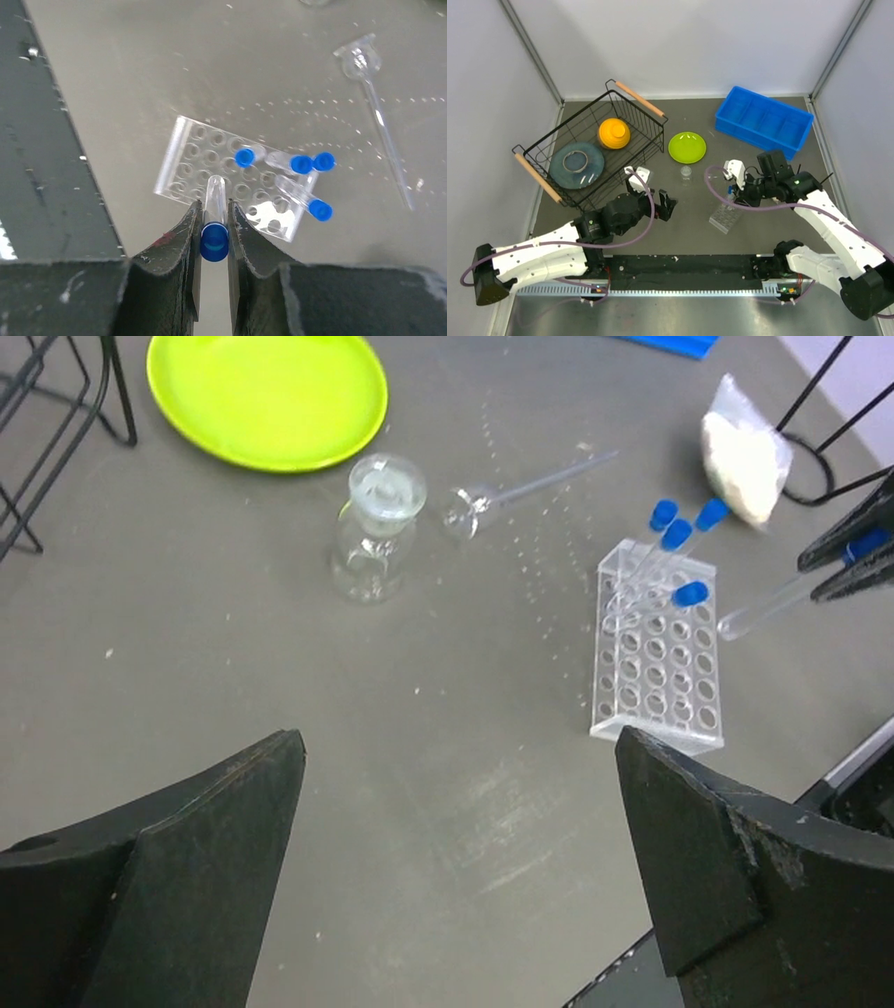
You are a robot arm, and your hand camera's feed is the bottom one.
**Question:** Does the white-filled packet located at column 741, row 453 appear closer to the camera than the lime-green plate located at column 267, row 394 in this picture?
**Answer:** no

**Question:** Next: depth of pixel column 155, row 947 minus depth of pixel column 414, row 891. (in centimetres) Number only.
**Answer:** -21.2

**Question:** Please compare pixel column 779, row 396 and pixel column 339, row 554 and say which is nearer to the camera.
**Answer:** pixel column 339, row 554

